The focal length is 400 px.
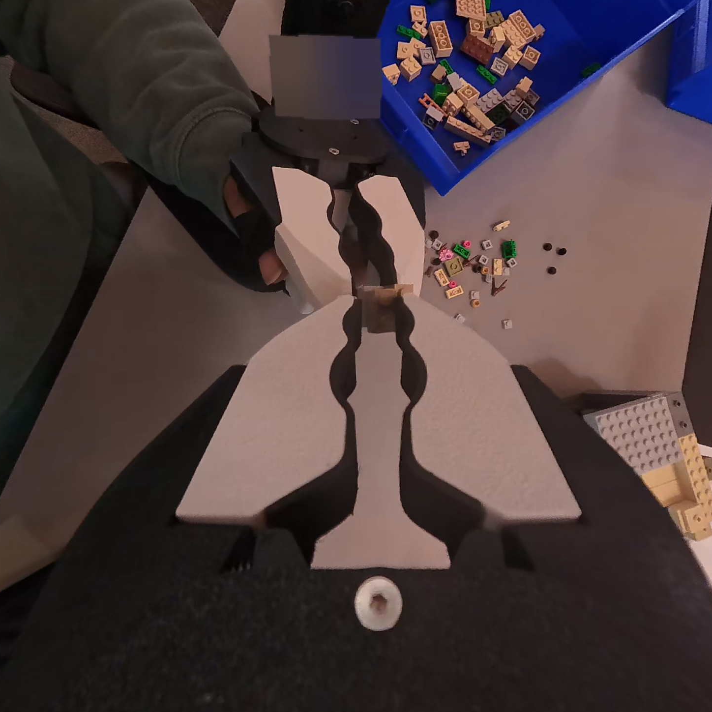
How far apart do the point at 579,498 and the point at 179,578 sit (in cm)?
6.3

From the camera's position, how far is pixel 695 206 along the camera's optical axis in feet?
1.38

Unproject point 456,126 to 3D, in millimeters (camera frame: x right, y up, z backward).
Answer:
(101, 229, -371)

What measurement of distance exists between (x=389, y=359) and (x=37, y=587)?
298 mm

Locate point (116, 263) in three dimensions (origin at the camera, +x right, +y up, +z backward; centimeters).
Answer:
(-19.5, 7.8, -33.3)

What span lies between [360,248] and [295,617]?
184mm

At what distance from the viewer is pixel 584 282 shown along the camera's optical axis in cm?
39.4

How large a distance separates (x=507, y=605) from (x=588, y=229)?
450 millimetres

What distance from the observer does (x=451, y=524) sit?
71 mm

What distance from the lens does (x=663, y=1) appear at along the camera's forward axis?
0.34m

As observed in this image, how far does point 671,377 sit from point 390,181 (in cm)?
39.0

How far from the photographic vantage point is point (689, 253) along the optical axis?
41.5 cm

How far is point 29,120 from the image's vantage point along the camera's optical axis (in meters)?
0.29

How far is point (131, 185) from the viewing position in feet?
1.27

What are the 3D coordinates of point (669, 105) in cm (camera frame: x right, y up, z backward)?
(36.8, 29.3, -41.9)

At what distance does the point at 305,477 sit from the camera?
7.2 centimetres

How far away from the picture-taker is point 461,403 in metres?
0.08
